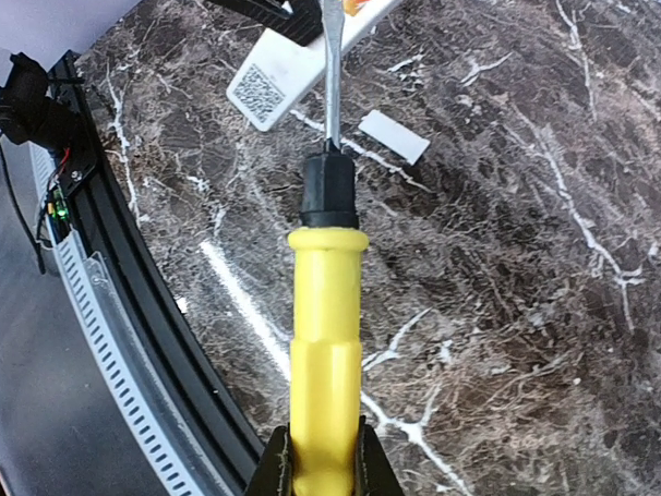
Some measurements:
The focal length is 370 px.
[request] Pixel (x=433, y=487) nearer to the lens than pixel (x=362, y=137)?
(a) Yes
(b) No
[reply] (a)
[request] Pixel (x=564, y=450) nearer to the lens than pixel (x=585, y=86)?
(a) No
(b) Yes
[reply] (b)
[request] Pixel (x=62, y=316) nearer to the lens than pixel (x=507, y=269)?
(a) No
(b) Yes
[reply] (a)
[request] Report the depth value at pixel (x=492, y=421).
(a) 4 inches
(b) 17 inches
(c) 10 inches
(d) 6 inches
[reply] (c)
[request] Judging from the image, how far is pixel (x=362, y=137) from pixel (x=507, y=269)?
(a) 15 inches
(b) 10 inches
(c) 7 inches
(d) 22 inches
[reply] (c)
